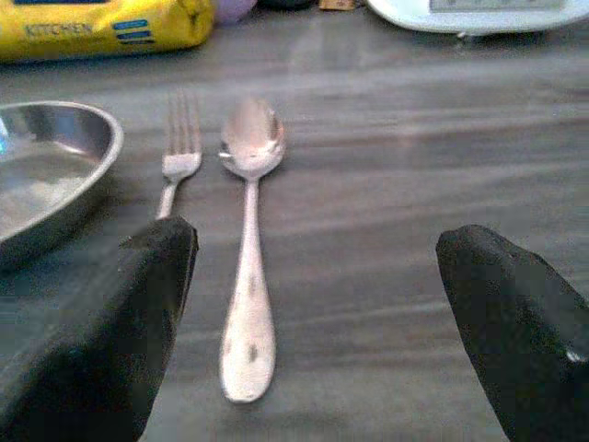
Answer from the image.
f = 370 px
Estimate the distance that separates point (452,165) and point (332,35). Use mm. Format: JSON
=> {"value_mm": 290}
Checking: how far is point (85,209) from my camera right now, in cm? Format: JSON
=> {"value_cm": 18.6}
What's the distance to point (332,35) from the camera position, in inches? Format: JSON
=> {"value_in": 17.3}
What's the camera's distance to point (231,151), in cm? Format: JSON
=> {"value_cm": 22.5}
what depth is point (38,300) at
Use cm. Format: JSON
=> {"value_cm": 15.9}
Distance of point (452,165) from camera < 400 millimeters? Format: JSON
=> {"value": true}
